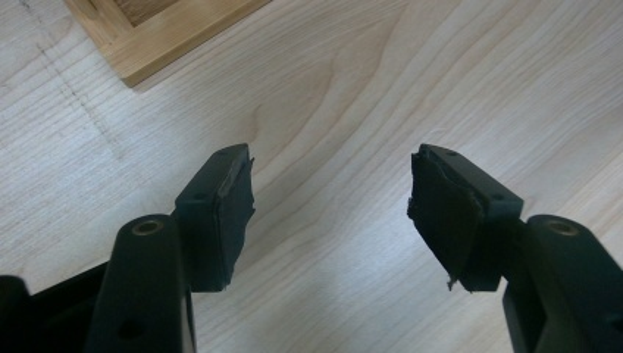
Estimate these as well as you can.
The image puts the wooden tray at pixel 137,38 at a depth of 157 millimeters.
